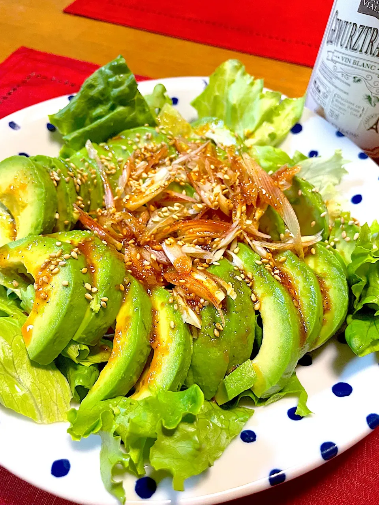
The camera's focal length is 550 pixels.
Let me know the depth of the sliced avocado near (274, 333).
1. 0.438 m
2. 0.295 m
2
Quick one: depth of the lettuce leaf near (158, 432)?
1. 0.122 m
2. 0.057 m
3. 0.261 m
3
